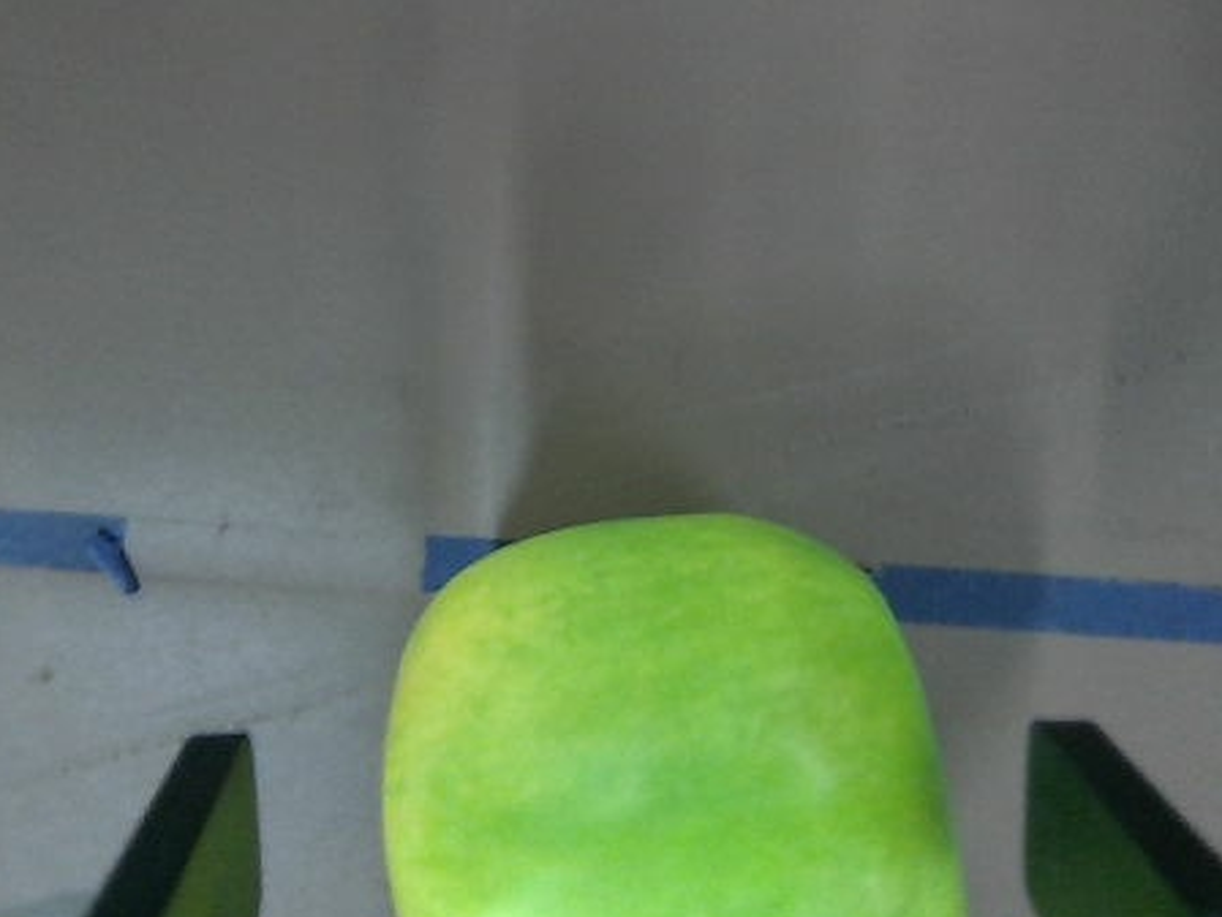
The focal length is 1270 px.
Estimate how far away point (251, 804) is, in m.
0.146
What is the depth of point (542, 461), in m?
0.209
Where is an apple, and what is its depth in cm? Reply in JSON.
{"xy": [662, 746], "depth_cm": 15.3}
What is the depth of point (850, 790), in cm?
15.2
